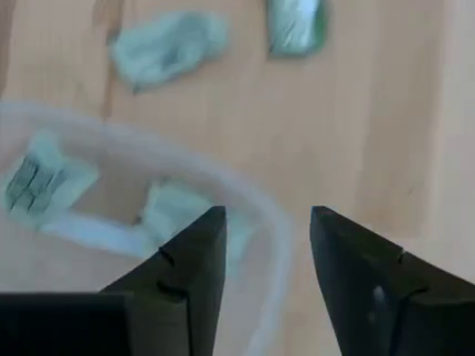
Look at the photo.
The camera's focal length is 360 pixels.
* **jaw tips to the container at x=98, y=134 forward along the tool axis:** 3.0 inches
* **TCP correction for the container at x=98, y=134:** left: 3.1 inches, up: 0.1 inches
